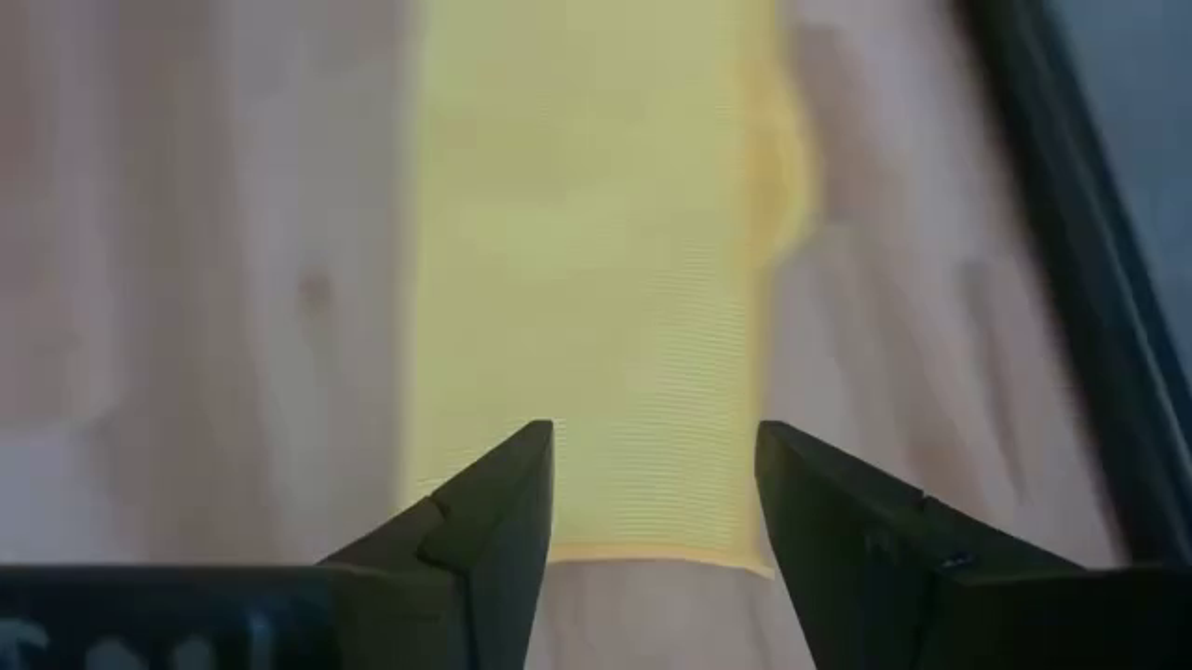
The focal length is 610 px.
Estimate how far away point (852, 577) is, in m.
0.074
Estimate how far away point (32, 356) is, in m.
0.173
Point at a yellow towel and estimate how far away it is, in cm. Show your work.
Pixel: (609, 174)
Endpoints: (415, 268), (765, 285)
Apparent size = √((765 − 415)² + (285 − 268)²) = 350 px
Actual size ≈ 13.0 cm
Distance from the camera = focal length × actual size / apparent size = 610 × 13.0 / 350 = 22.7 cm
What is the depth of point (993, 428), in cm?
25.0
